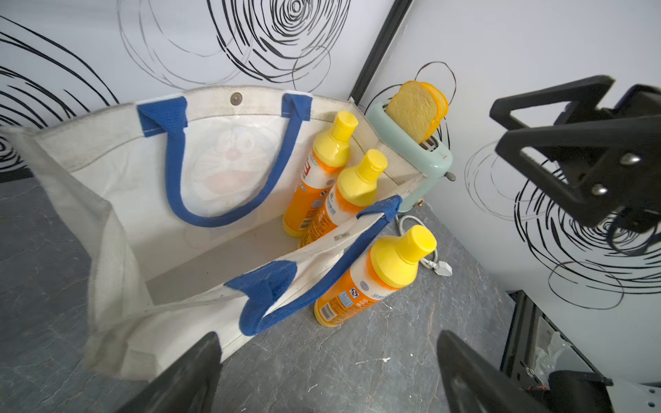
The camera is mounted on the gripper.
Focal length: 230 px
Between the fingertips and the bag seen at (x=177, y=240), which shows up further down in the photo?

the fingertips

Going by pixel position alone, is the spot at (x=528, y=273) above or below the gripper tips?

above

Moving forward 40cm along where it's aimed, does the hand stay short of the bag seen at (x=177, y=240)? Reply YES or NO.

NO

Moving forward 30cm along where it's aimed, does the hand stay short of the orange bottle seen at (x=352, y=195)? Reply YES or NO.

NO

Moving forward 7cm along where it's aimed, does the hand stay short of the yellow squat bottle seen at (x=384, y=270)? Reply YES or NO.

YES

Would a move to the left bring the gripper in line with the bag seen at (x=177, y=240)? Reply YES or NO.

YES

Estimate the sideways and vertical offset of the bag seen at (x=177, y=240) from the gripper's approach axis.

left by 19.4cm, down by 7.9cm

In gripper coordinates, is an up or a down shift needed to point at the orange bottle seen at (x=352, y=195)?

down

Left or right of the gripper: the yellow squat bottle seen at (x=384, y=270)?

right

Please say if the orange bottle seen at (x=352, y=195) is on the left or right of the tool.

right

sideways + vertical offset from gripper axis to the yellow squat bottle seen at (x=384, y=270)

right by 5.7cm, down by 6.9cm

